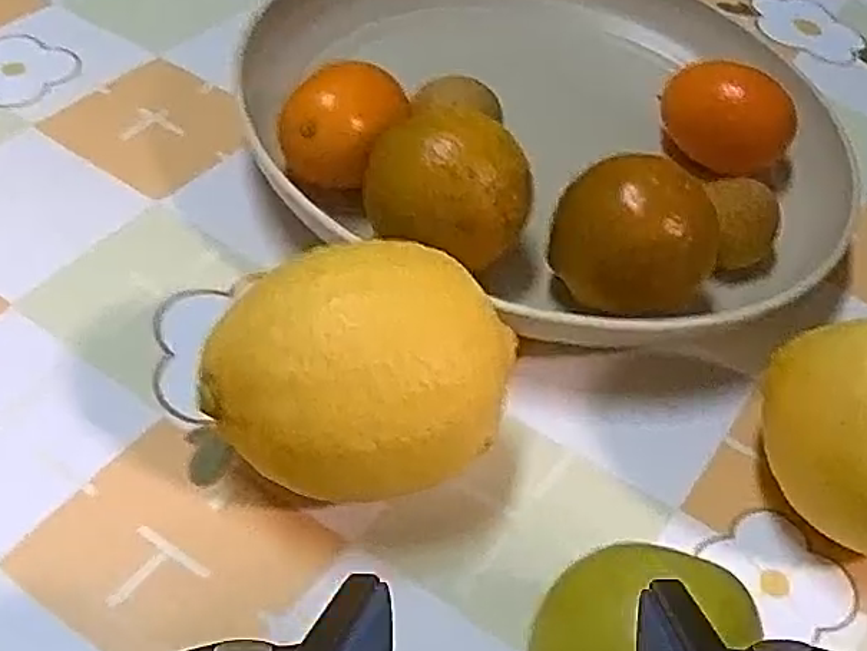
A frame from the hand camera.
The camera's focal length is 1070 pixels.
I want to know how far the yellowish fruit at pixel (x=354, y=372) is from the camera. 21.0 cm
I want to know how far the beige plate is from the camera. 38.2 cm
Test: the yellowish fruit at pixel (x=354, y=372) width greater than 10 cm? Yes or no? no
